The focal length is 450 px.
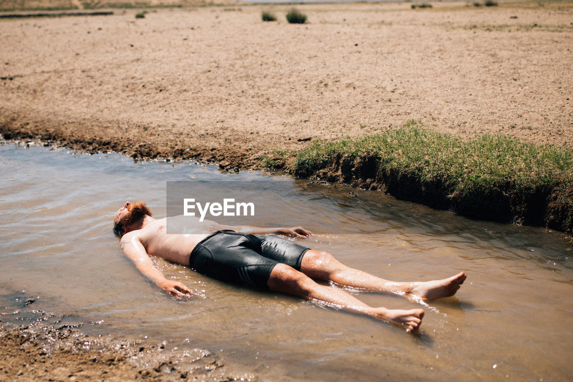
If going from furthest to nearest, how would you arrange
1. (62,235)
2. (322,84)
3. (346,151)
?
1. (322,84)
2. (346,151)
3. (62,235)

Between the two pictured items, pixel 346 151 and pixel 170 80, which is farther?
pixel 170 80

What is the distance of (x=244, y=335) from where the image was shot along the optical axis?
3381 millimetres

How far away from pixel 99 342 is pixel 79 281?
118 centimetres

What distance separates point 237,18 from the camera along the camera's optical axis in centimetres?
2169

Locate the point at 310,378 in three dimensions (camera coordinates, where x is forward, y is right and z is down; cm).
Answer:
(289, 15, 122)

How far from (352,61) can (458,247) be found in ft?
26.6

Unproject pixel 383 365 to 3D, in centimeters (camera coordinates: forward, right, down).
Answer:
(300, 65, 117)

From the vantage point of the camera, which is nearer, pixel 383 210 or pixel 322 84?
pixel 383 210

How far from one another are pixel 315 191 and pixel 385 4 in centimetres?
5054

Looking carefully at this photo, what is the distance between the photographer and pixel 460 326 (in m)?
3.46

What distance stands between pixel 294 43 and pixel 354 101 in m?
5.54

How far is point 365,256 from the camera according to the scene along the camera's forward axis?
4713 mm

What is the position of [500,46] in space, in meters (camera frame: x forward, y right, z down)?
(11.87, 5.49, -3.70)

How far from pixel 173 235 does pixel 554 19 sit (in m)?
17.2

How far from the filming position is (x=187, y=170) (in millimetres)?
7592

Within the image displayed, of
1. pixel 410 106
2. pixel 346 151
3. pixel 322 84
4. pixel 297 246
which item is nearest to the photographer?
pixel 297 246

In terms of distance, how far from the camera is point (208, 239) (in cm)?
436

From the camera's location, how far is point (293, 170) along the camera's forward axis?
7.26 metres

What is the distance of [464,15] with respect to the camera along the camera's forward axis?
19.6 meters

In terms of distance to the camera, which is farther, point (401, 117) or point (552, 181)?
point (401, 117)

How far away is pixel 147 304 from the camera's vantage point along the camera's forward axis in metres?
3.87

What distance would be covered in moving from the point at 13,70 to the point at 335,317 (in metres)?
14.0
